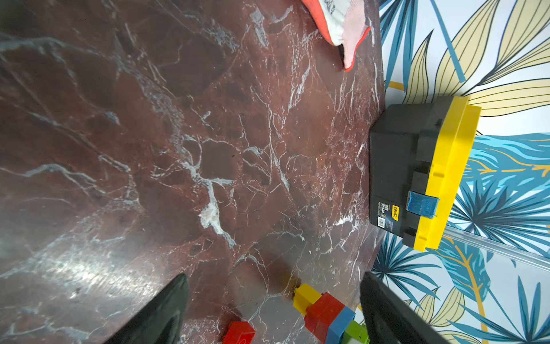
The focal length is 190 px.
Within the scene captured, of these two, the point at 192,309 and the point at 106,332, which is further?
the point at 192,309

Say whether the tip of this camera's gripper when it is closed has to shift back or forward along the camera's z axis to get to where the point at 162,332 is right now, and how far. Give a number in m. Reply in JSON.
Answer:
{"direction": "back", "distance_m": 0.019}

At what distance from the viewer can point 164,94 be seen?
145 mm

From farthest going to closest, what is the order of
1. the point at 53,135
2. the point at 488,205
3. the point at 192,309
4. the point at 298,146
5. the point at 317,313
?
the point at 488,205
the point at 317,313
the point at 298,146
the point at 192,309
the point at 53,135

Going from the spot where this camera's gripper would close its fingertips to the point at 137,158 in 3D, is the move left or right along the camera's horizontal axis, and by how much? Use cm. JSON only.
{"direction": "left", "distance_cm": 10.1}

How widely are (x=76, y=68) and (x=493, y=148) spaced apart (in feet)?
2.539

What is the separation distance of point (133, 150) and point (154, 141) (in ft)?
0.050

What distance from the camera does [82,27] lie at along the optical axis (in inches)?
4.31

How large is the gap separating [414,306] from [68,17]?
1106mm

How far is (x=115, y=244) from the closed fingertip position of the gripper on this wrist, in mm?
128

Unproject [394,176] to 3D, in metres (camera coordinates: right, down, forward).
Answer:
(0.296, 0.012, 0.477)

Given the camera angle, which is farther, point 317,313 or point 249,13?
point 317,313

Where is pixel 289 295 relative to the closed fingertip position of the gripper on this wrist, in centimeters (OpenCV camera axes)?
(2.7, 16.2, 26.0)

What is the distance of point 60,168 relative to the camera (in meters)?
0.115

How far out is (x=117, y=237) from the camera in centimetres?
14.3

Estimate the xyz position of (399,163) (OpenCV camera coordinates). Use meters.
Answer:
(0.290, -0.017, 0.450)

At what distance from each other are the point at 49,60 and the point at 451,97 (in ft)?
2.046

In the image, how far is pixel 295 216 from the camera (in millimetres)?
312

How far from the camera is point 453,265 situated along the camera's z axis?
0.781 meters

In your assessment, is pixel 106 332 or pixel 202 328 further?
pixel 202 328

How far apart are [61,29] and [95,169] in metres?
0.074

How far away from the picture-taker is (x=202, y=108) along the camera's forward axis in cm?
16.8

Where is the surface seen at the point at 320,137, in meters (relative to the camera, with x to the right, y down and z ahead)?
(0.076, -0.053, 0.317)

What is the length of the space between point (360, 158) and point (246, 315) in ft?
1.264

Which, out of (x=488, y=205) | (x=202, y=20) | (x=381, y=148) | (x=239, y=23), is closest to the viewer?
(x=202, y=20)

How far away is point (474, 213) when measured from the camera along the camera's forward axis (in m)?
0.703

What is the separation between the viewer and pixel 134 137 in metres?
0.137
